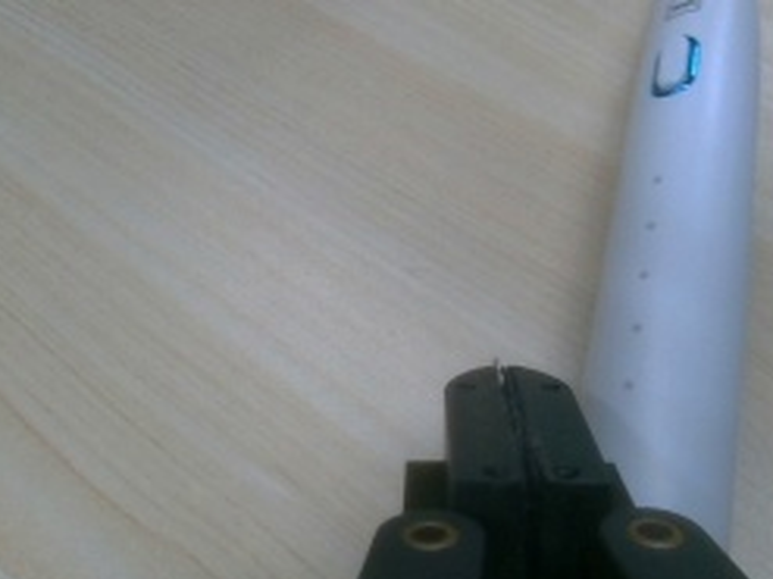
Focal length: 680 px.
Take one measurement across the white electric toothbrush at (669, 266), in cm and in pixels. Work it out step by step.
True size ≈ 2.5 cm
Endpoints: (605, 262), (745, 272)
Size in pixels = √((745 - 605)² + (272 - 262)²) = 140 px
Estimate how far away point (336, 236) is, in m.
0.15
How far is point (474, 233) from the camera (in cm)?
14.7
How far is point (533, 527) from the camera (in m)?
0.08
